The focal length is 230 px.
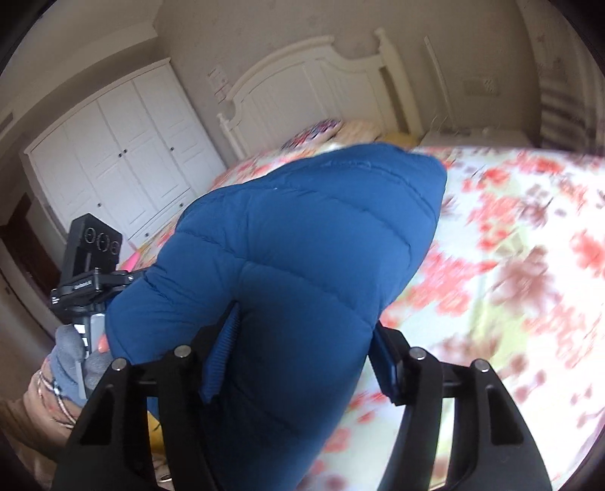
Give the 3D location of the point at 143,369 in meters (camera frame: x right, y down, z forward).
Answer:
(-0.059, 0.045, 0.063)

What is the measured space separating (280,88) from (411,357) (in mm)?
1467

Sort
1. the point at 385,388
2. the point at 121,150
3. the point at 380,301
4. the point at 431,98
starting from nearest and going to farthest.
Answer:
the point at 385,388 < the point at 380,301 < the point at 431,98 < the point at 121,150

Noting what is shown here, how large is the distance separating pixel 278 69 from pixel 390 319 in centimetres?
140.3

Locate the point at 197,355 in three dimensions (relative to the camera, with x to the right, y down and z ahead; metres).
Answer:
(-0.039, 0.040, 0.074)

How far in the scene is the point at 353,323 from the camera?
9.9 cm

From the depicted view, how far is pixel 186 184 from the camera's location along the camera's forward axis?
1839 mm

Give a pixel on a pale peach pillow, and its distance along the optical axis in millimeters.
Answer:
[363, 130], 969 millimeters

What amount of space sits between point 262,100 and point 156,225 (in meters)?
1.350

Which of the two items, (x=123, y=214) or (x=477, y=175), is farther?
(x=123, y=214)

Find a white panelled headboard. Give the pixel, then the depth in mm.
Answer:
[303, 87], 1067 mm

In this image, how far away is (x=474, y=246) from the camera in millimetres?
192

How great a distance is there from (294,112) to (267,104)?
0.214 metres

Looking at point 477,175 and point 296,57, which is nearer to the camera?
point 477,175

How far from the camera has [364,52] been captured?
766 millimetres

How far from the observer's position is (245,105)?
4.500ft

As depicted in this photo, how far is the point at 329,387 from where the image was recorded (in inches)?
3.34

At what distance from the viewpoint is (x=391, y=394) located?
2.67 inches

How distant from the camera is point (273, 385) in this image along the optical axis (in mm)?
85
